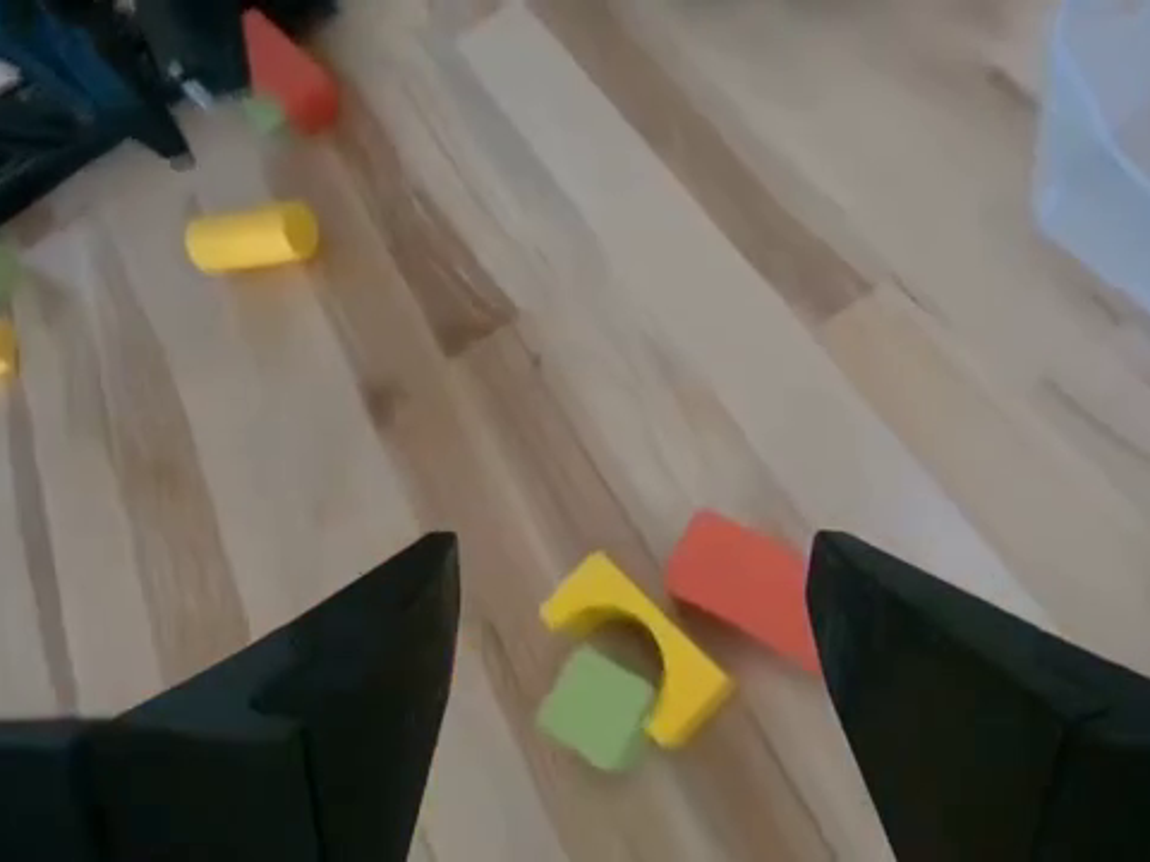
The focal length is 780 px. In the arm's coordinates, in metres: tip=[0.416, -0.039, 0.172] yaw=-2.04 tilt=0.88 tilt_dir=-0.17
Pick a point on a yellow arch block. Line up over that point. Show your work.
Yellow arch block: pixel (679, 669)
Going straight down, the gripper lands at: (773, 717)
Offset right in the picture ≈ -0.025 m
Offset up in the picture ≈ 0.012 m
Picture right, in the arm's axes = (cos(yaw), sin(yaw)) = (cos(-2.04), sin(-2.04)) = (-0.452, -0.892)
Picture up, in the arm's axes = (-sin(yaw), cos(yaw)) = (0.892, -0.452)
Move = offset right × picture right + offset up × picture up = -0.025 × (-0.452, -0.892) + 0.012 × (0.892, -0.452) = (0.022, 0.017) m
New position = tip + move = (0.416, -0.039) + (0.022, 0.017) = (0.438, -0.022) m
Length of the move = √(0.022² + 0.017²) = 0.028 m
Already lined up (within 0.02 m)? 0.028 ≥ 0.02, so no
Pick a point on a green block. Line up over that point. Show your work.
Green block: pixel (592, 705)
Going straight down, the gripper lands at: (773, 717)
Offset right in the picture ≈ -0.053 m
Offset up in the picture ≈ 0.002 m
Picture right, in the arm's axes = (cos(yaw), sin(yaw)) = (cos(-2.04), sin(-2.04)) = (-0.452, -0.892)
Picture up, in the arm's axes = (-sin(yaw), cos(yaw)) = (0.892, -0.452)
Move = offset right × picture right + offset up × picture up = -0.053 × (-0.452, -0.892) + 0.002 × (0.892, -0.452) = (0.026, 0.046) m
New position = tip + move = (0.416, -0.039) + (0.026, 0.046) = (0.442, 0.007) m
Length of the move = √(0.026² + 0.046²) = 0.053 m
Already lined up (within 0.02 m)? 0.053 ≥ 0.02, so no
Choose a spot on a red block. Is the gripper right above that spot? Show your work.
Red block: pixel (748, 583)
Going straight down, the gripper lands at: (773, 717)
Offset right in the picture ≈ 0.000 m
Offset up in the picture ≈ 0.037 m
Picture right, in the arm's axes = (cos(yaw), sin(yaw)) = (cos(-2.04), sin(-2.04)) = (-0.452, -0.892)
Picture up, in the arm's axes = (-sin(yaw), cos(yaw)) = (0.892, -0.452)
Move = offset right × picture right + offset up × picture up = 0.000 × (-0.452, -0.892) + 0.037 × (0.892, -0.452) = (0.033, -0.017) m
New position = tip + move = (0.416, -0.039) + (0.033, -0.017) = (0.449, -0.056) m
Length of the move = √(0.033² + (-0.017)²) = 0.037 m
Lined up (within 0.02 m)? 0.037 ≥ 0.02, so no
